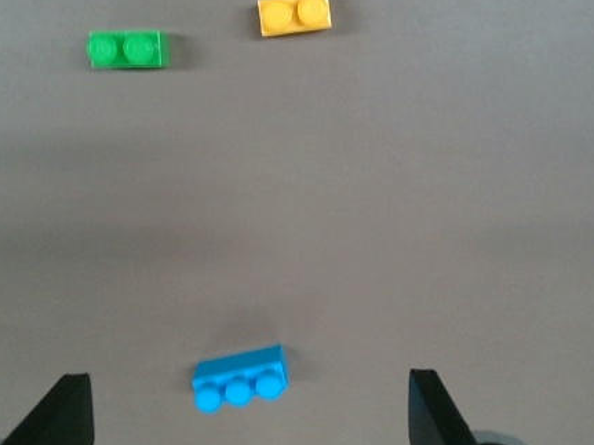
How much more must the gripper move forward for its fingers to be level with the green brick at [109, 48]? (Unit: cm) approximately 30.8 cm
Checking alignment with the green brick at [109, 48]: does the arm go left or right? left
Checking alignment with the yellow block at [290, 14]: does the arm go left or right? right
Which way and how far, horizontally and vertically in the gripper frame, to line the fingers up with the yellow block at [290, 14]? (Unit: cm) right: 1.3 cm, up: 17.9 cm
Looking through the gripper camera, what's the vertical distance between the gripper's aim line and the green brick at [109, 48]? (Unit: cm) up: 14.8 cm
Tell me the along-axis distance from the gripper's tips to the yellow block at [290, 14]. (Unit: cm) approximately 31.9 cm
